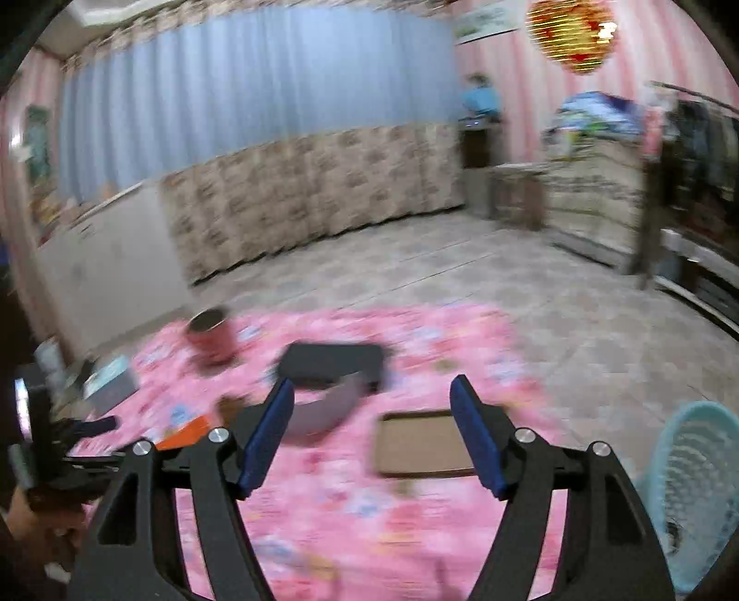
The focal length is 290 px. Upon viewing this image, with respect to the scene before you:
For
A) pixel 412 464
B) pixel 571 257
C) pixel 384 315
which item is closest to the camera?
pixel 412 464

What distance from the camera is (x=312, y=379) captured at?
1.128ft

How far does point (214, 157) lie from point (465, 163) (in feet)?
7.682

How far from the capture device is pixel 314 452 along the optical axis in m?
0.263

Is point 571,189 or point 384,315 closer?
point 384,315

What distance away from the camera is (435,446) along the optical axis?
249 mm

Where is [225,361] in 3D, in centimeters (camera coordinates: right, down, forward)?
(-23.3, 9.4, 41.1)

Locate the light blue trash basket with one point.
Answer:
[693,476]

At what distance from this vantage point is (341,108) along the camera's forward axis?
80.69 inches

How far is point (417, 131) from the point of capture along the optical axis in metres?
2.372

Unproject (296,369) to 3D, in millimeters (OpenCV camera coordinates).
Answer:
(-97, 87, 359)

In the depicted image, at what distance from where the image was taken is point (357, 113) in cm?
212.1

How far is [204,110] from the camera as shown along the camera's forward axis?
1.552m

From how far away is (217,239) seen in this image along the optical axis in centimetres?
205.7

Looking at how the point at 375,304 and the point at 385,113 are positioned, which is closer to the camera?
the point at 375,304

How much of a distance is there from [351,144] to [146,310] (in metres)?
2.101

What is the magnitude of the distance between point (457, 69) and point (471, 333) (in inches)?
127.73

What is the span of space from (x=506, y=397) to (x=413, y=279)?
1.368 metres
